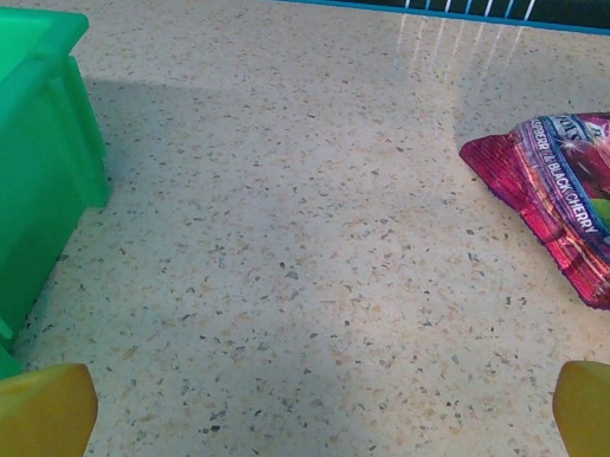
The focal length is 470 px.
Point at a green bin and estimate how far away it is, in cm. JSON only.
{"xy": [19, 139], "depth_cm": 15.3}
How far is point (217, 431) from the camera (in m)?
0.157
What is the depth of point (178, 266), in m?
0.202
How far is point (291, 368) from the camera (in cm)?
17.4
